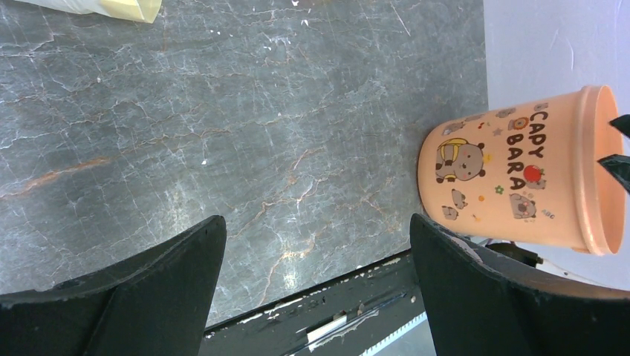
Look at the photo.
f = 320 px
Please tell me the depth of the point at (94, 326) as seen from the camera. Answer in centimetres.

The z-distance from the camera to the point at (94, 326) is 6.2 cm.

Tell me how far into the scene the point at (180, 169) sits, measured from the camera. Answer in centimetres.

The distance from the camera to the point at (180, 169) is 29.5 cm.

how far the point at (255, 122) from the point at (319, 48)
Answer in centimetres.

The estimated distance from the point at (319, 48) to the point at (255, 122) is 14.3 cm.

